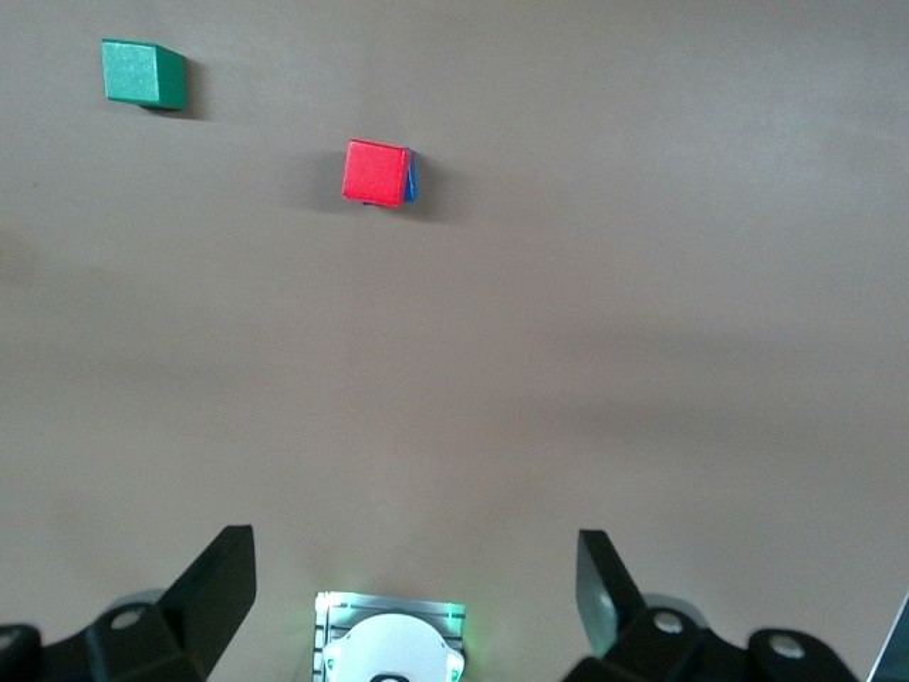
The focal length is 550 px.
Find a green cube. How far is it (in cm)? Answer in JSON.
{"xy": [144, 74], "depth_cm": 48.8}
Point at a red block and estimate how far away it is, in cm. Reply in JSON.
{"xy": [377, 166], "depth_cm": 47.0}
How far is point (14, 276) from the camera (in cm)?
58.9
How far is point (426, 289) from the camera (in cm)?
59.7
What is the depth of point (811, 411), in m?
0.641
